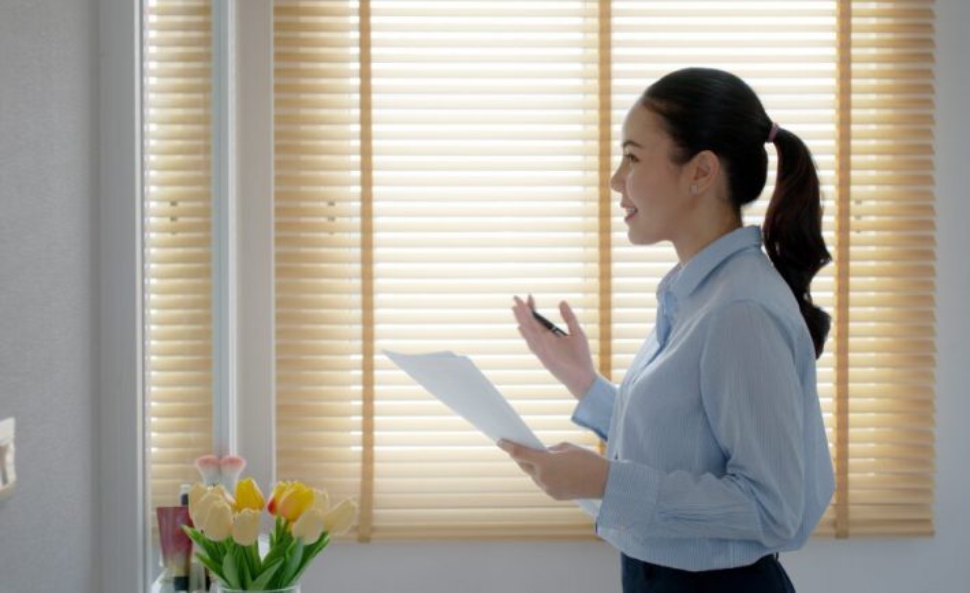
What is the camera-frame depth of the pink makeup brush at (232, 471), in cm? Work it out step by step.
Opposite edges: (232, 454), (232, 493)
True size across the view ≈ 8.3 cm
Size in pixels = 493 − 454 = 39 px
Focal length ≈ 1070 px
Depth = focal length × true size / size in pixels = 1070 × 8.3 / 39 = 227.7 cm
